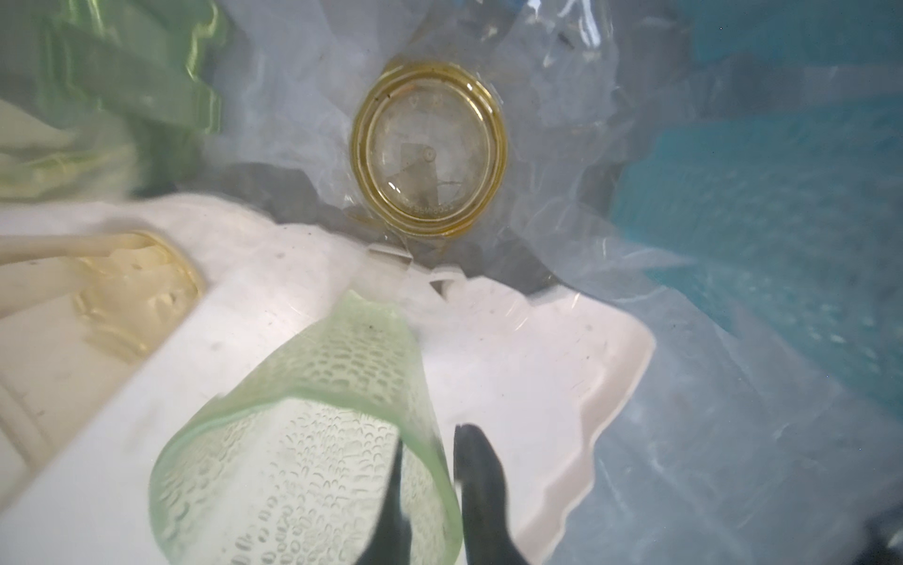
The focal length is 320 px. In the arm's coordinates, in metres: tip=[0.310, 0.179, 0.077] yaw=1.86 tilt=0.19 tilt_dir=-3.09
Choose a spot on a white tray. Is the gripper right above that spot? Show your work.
White tray: at (534, 366)
Where the gripper would land: (431, 347)
Error right in the picture: about 0.052 m
Error up in the picture: about -0.011 m
Picture right, in the arm's axes = (cos(yaw), sin(yaw)) = (cos(1.86), sin(1.86)) = (-0.285, 0.958)
Picture up, in the arm's axes = (-sin(yaw), cos(yaw)) = (-0.958, -0.285)
Move = error right * picture right + error up * picture up = 0.052 * (-0.285, 0.958) + (-0.011) * (-0.958, -0.285) = (-0.004, 0.053) m
Target = tip + move = (0.310, 0.179) + (-0.004, 0.053) = (0.306, 0.232) m
Distance to move = sqrt((-0.004)^2 + 0.053^2) = 0.053 m
Lined up (within 0.02 m)? 0.053 >= 0.02, so no
